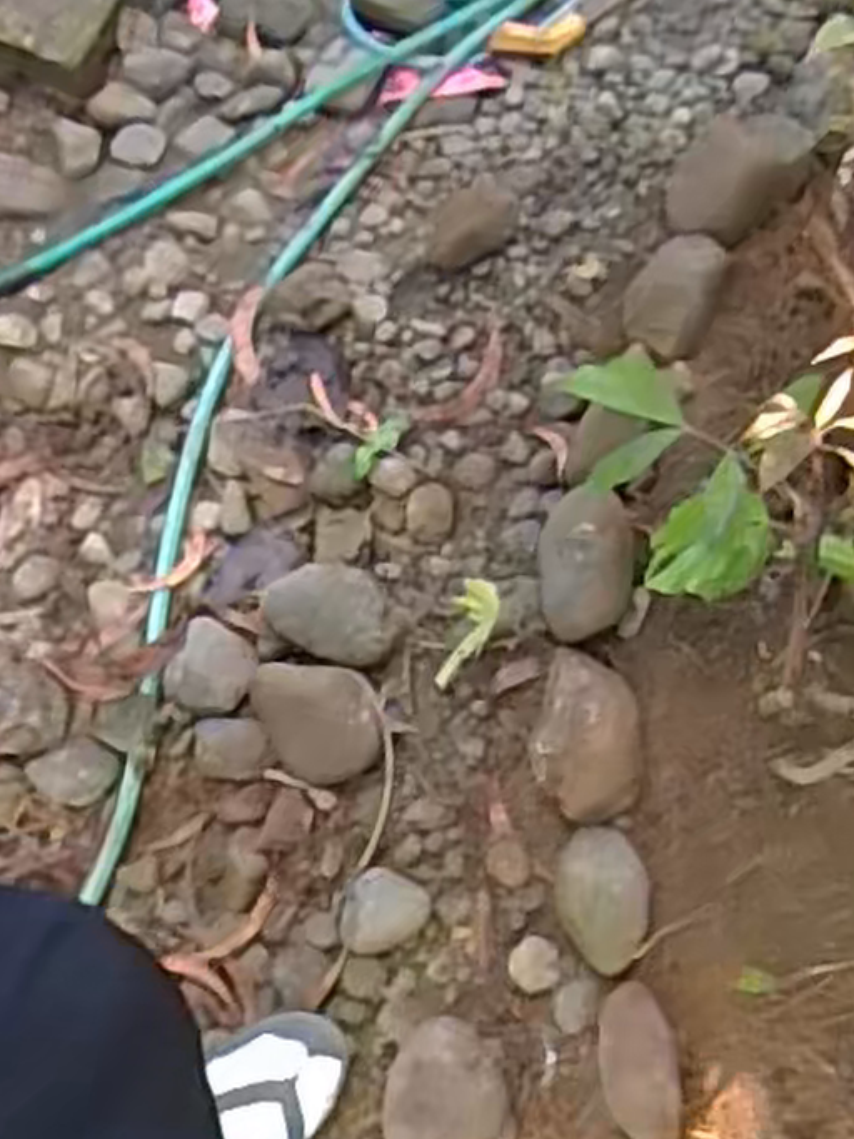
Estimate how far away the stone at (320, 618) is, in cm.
115.7
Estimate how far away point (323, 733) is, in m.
1.091
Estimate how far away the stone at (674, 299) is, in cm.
130.0
